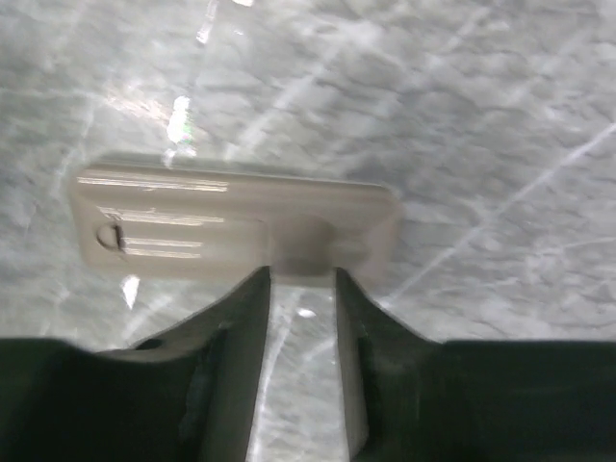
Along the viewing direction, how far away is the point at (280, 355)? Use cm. 21.0 cm
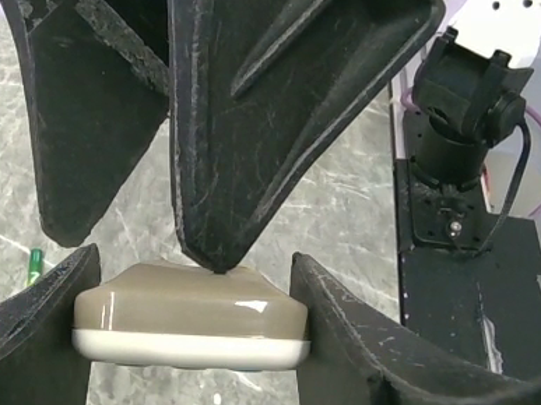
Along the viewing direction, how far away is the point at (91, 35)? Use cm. 18.3 cm
